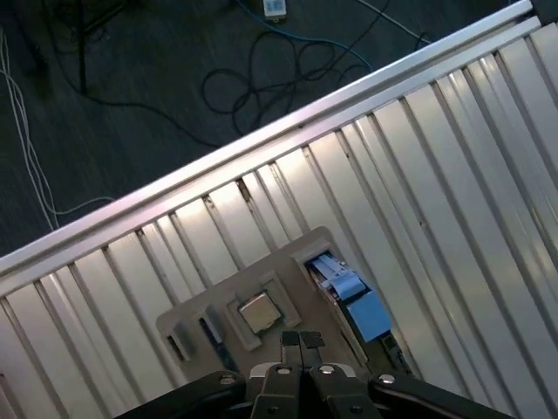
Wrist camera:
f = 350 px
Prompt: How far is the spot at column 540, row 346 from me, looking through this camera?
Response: 0.384 m

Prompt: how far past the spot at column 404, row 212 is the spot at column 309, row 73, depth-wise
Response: 0.833 m

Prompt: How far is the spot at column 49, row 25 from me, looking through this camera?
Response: 1.172 m

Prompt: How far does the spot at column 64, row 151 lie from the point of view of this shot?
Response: 1.179 m

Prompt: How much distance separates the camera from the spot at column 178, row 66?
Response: 1.192 m

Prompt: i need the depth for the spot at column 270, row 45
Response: 1.206 m

